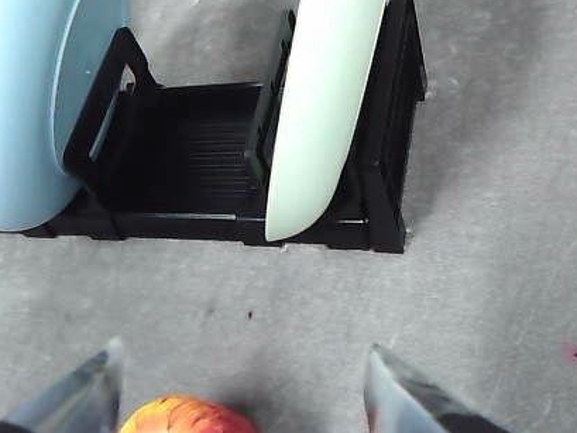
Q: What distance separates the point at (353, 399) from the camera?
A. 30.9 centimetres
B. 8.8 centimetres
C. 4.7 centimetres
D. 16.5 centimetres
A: A. 30.9 centimetres
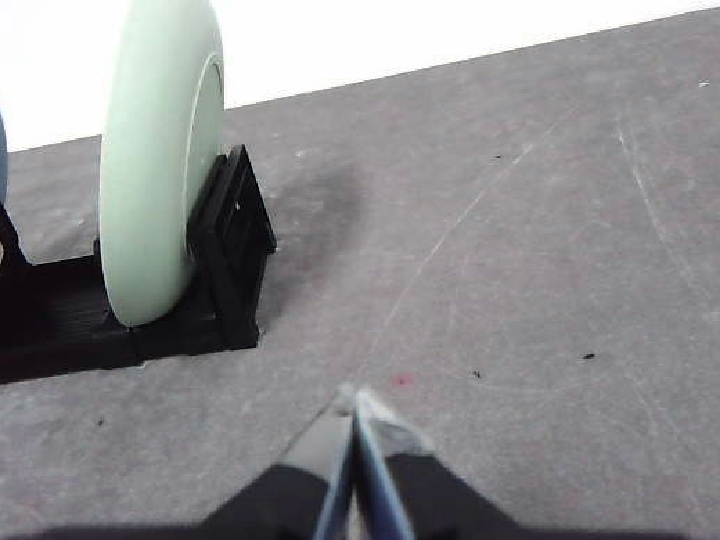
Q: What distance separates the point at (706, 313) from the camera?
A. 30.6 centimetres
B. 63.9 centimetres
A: A. 30.6 centimetres
